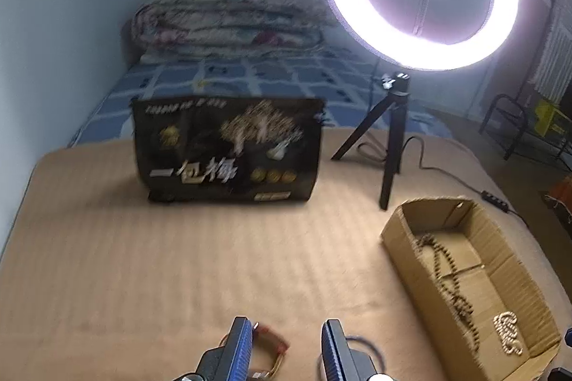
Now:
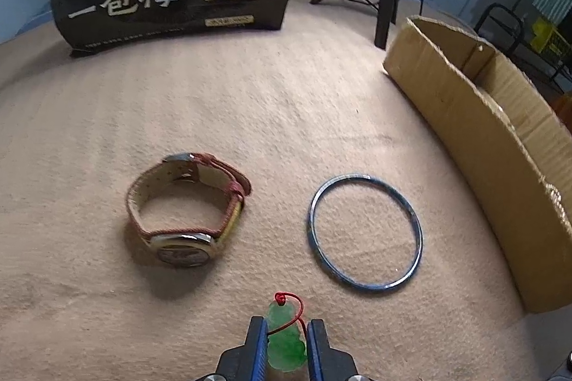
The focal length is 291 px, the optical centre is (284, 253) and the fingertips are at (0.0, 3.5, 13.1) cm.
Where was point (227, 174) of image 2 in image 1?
[277, 340]
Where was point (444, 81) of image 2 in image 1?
[414, 265]
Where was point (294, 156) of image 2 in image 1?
[313, 323]
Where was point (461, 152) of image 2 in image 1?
[423, 310]
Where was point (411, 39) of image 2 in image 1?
[398, 226]
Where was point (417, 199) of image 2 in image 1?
[387, 345]
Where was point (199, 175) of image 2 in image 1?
[259, 337]
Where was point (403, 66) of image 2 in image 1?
[392, 243]
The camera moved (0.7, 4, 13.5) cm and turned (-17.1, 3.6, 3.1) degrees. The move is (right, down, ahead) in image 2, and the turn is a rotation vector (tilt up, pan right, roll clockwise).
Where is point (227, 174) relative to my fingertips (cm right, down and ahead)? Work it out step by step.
In image 1: (277, 340)
Lens distortion: small
Corrected for the turn = (277, 340) rotated by (17.1, -3.6, -3.1) degrees = (261, 252)
Disparity in y = 252 - 174 = 78 px
Pixels from centre = 252 - 253 = -1 px
Depth = (focal length * move down - pixels from centre * move ahead) / disparity = (291 * 4 - (-1) * 13.5) / 78 = (1164 - (-13.5)) / 78 = 1177.5 / 78 = 15.1 cm
Right of the camera ~ -3.1 cm
Down from the camera ~ -4.2 cm
Offset = (right, down, depth) - fingertips = (-3.1, -4.2, 15.1) - (0.0, 3.5, 13.1) = (-3.1, -7.7, 2.0) cm
Is that point where the fingertips would close? no
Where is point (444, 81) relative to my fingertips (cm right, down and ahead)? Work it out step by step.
In image 1: (414, 265)
Lens distortion: too large to triangulate
Estimated depth ~ 16.1 cm
Right of the camera ~ 11.7 cm
Down from the camera ~ -12.6 cm
Offset = (right, down, depth) - fingertips = (11.7, -12.6, 16.1) - (0.0, 3.5, 13.1) = (11.7, -16.1, 3.0) cm
Is that point where the fingertips would close? no
